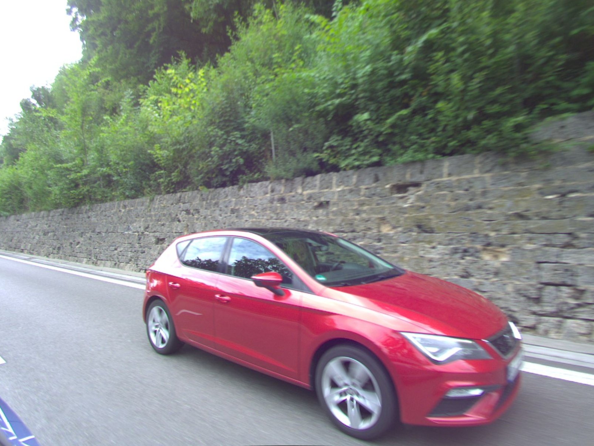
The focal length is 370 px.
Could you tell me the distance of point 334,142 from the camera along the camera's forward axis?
24.0 ft

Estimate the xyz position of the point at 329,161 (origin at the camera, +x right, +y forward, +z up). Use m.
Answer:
(0.67, 7.64, 1.24)

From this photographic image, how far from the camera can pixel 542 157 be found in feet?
16.4

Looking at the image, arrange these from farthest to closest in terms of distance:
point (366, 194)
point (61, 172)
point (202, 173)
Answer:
point (61, 172) > point (202, 173) > point (366, 194)

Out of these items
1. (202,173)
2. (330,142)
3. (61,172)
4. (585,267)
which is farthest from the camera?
(61,172)

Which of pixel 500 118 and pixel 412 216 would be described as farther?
pixel 412 216

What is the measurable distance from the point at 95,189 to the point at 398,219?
14348mm

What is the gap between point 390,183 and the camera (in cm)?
648

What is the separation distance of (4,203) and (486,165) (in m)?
32.2

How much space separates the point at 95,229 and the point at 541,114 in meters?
14.9

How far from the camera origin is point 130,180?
45.2ft

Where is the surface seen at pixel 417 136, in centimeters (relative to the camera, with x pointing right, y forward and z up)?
(204, 630, 143)

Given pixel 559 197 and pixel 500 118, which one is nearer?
pixel 559 197

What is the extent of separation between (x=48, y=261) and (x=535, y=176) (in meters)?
19.6

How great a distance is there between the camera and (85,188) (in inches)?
662

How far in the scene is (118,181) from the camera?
14.1m

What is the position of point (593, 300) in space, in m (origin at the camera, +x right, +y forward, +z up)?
(3.46, 4.40, -0.88)

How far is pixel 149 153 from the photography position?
11.8 meters

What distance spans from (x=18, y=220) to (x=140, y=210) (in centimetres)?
1765

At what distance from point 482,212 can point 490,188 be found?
356mm

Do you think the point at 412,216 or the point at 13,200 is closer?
the point at 412,216

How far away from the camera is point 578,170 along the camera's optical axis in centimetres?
480

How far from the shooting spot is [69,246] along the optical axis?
16245 mm
